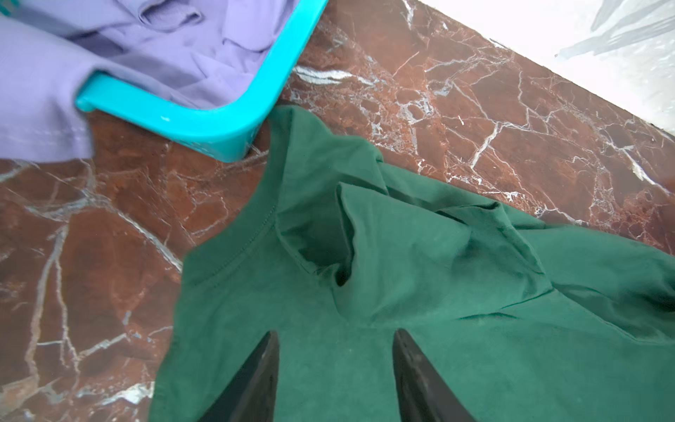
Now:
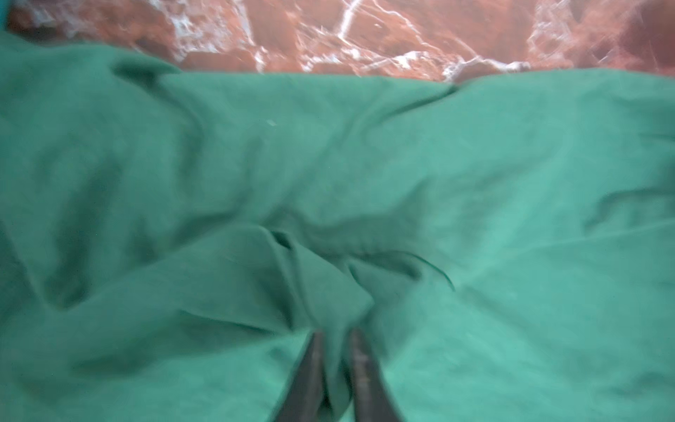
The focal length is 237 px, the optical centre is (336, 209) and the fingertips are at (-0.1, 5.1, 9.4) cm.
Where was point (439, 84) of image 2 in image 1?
[537, 221]
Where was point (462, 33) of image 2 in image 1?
[547, 189]
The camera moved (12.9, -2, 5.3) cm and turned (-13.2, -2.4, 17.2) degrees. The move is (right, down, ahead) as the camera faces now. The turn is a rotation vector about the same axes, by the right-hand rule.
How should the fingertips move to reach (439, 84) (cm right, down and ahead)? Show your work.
Same point in image 1: (537, 221)
Lens distortion: small
Without the rotation = (537, 221) rotated by (13.2, 2.4, -17.2) degrees = (550, 99)
Shift in x = 550 - 439 = 111 px
Pixels from centre = 550 - 336 = 214 px
Depth = (focal length * move right - pixels from centre * move ahead) / shift = (237 * 12.9 - 214 * 5.3) / 111 = (3057.3 - 1134.2) / 111 = 1923.1 / 111 = 17.3 cm
Right of the camera ~ 7.6 cm
Down from the camera ~ -8.7 cm
Offset = (right, down, depth) - fingertips = (7.6, -8.7, 17.3) - (-0.1, 5.1, 9.4) = (7.7, -13.8, 7.9) cm
Would closing now pinch that exact spot? no
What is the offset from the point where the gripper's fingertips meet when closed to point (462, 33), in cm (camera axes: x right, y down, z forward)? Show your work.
Same point in image 1: (547, 189)
Lens distortion: small
Without the rotation = (547, 189) rotated by (13.2, 2.4, -17.2) degrees = (558, 58)
Shift in x = 558 - 462 = 96 px
Pixels from centre = 558 - 336 = 222 px
Depth = (focal length * move right - pixels from centre * move ahead) / shift = (237 * 12.9 - 222 * 5.3) / 96 = (3057.3 - 1176.6) / 96 = 1880.7 / 96 = 19.6 cm
Right of the camera ~ 10.5 cm
Down from the camera ~ -13.7 cm
Offset = (right, down, depth) - fingertips = (10.5, -13.7, 19.6) - (-0.1, 5.1, 9.4) = (10.6, -18.8, 10.2) cm
Would closing now pinch that exact spot? no
